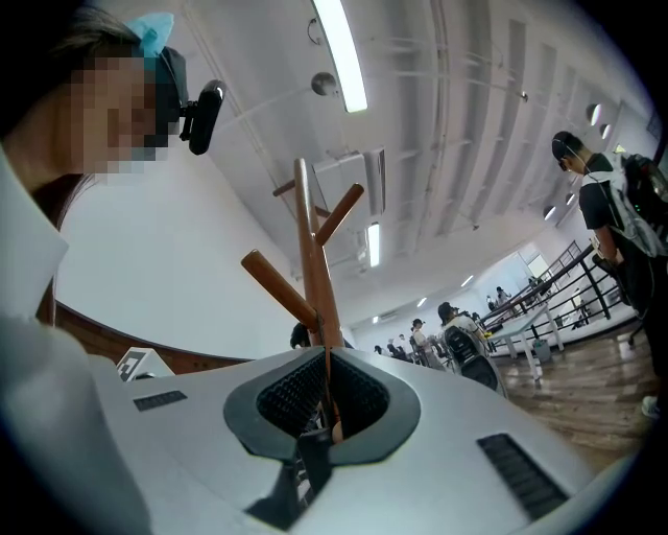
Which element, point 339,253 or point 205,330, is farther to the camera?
point 339,253

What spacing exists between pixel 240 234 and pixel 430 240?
171.37 inches

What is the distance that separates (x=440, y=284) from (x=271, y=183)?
4282 millimetres

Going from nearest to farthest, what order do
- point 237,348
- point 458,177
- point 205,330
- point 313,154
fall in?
point 205,330, point 237,348, point 313,154, point 458,177

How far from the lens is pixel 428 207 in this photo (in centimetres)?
278.8

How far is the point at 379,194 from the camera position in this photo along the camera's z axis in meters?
1.77

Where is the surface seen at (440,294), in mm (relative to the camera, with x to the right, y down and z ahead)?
(4129, 1076, 5368)

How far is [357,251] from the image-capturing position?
2.61 metres

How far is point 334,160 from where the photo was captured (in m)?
1.42

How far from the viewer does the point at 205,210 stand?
1.05 meters

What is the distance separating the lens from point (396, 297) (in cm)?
380.6

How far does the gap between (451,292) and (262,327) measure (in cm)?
667.5

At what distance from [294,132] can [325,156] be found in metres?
0.47

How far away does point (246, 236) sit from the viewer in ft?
5.36

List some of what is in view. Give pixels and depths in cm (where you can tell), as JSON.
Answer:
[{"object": "pole", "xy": [312, 252], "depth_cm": 16.8}, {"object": "thin strap", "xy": [327, 389]}]

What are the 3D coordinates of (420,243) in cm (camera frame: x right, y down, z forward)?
(225.9, -58.5, 382.0)

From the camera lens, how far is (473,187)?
2613mm

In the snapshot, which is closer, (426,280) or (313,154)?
(313,154)
